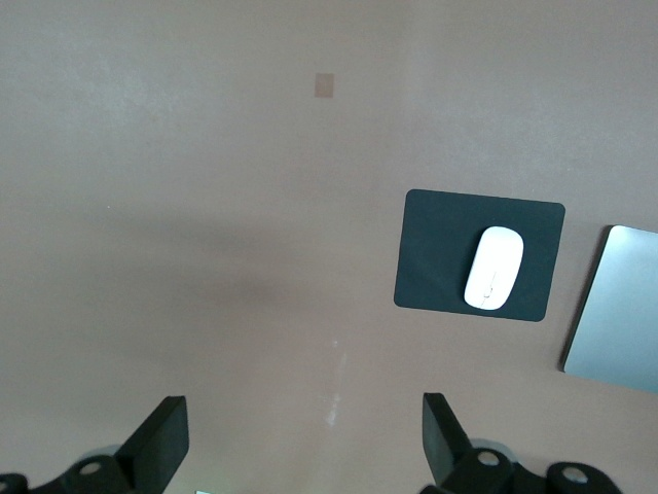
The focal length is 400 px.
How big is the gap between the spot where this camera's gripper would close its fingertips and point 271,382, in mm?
455

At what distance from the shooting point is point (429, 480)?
1.970ft

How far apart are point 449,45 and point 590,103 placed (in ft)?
0.619

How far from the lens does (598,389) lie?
55.2cm

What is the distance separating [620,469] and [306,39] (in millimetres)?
738

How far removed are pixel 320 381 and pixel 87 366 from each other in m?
0.363

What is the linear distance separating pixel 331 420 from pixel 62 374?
0.427 metres

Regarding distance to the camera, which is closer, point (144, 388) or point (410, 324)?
point (410, 324)

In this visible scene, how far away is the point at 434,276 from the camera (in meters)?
0.544

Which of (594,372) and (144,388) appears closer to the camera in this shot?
(594,372)

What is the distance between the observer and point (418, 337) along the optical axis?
56.1cm

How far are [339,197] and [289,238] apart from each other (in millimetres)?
89

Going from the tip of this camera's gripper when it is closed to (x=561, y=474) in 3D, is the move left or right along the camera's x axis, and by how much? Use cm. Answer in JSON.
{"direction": "right", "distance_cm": 6.6}

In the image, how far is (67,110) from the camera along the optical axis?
0.544 metres

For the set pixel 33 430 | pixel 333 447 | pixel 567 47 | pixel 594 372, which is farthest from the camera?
pixel 33 430

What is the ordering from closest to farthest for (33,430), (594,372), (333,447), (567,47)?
(567,47), (594,372), (333,447), (33,430)

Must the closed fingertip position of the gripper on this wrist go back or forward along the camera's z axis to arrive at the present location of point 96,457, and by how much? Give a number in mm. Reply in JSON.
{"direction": "back", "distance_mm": 58}

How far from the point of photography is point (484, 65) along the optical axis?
0.492m

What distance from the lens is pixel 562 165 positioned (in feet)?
1.657

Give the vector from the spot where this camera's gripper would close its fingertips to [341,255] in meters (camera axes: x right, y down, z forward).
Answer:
(0.024, -0.056, 0.385)

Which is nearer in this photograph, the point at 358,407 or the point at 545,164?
the point at 545,164

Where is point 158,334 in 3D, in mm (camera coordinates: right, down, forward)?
(-259, 125, 593)

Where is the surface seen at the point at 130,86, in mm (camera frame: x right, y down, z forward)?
(-272, -221, 531)

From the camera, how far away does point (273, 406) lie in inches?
23.57

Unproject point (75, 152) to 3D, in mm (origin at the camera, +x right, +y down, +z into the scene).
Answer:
(-360, -138, 554)

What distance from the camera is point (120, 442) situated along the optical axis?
0.633 metres

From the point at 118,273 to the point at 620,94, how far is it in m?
0.710
